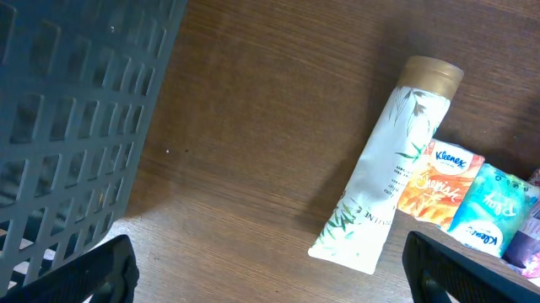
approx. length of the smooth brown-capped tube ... 48 mm
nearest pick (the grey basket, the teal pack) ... the grey basket
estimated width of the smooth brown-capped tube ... 27 mm
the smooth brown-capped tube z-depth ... 230 mm
